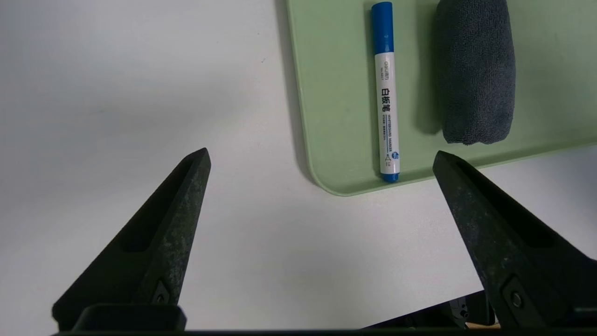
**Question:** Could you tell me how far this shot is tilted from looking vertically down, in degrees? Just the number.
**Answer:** 16

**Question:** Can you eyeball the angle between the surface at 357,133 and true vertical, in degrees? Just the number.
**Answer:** 90

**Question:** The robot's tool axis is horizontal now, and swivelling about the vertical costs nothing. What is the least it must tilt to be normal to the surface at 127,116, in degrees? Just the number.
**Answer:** 90

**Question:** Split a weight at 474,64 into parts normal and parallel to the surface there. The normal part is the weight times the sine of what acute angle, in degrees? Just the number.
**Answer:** 49

